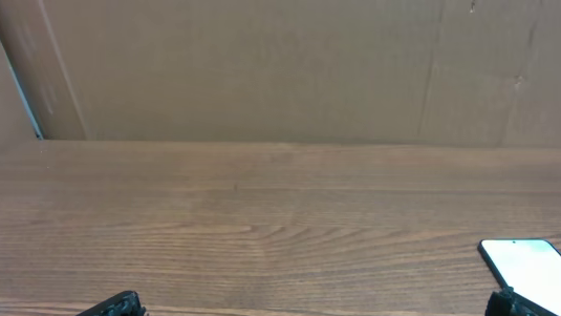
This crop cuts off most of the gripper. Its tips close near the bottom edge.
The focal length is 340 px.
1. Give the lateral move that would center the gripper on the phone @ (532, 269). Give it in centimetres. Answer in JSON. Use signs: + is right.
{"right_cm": 21.7}
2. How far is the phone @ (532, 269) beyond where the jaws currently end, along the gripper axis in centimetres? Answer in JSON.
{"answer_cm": 19.0}
